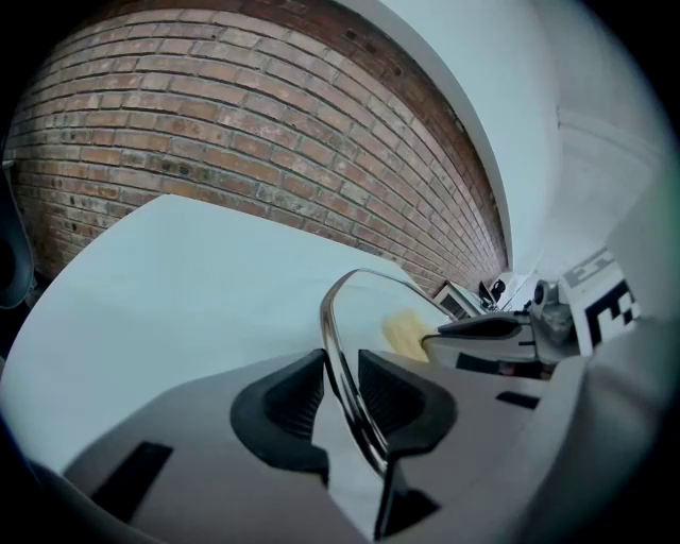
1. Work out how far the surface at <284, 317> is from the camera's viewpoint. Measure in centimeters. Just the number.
19.1
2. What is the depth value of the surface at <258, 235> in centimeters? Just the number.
31.7
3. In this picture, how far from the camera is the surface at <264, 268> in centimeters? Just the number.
24.5
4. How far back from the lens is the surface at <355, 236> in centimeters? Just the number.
65.9
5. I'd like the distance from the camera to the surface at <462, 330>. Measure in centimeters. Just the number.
13.2
